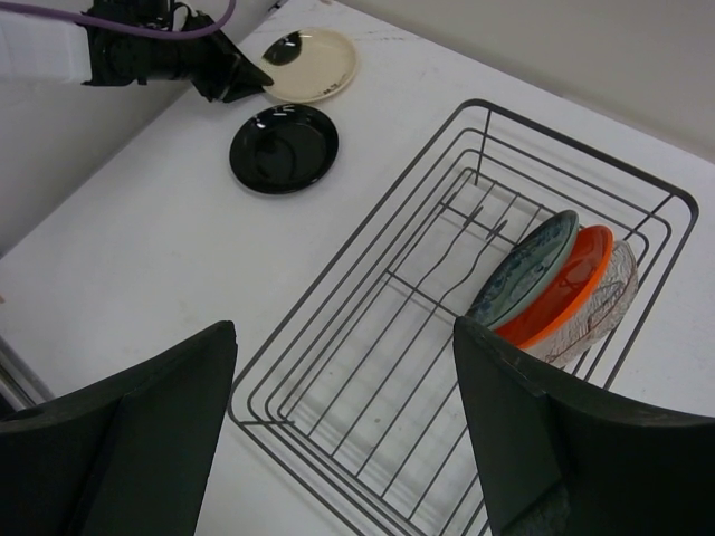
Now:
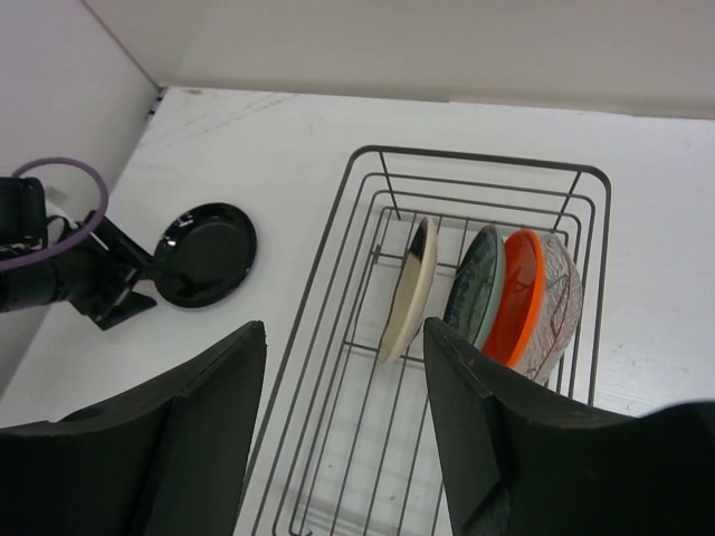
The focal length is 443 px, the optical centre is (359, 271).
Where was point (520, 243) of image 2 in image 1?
[592, 238]
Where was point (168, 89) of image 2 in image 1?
out of view
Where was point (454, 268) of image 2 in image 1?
[512, 244]
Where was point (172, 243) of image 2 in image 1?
[261, 126]
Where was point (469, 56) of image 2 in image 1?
[604, 57]
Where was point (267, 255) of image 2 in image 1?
[340, 172]
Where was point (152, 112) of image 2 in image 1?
[277, 6]
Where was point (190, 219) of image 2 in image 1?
[285, 112]
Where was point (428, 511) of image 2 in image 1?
[406, 443]
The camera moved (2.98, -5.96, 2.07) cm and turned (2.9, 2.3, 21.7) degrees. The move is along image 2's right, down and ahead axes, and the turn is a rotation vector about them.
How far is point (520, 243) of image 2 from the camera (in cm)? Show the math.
Same point in image 1: (592, 238)
Lens distortion: small
With the camera's turn undone = (592, 238) rotated by (-2.9, -2.3, -21.7) degrees = (545, 182)
Parallax in y = 182 − 243 = -61 px
Pixels from centre = 182 − 271 = -89 px
Depth = (focal length × move down − pixels from centre × move ahead) / parallax = (443 × (-5.96) − (-89) × 2.07) / (-61) = (-2640.28 − (-184.23)) / (-61) = -2456.05 / (-61) = 40.3 cm
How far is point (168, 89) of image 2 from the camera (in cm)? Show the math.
Same point in image 1: out of view, so can't triangulate
Estimated depth ≈ 74.4 cm
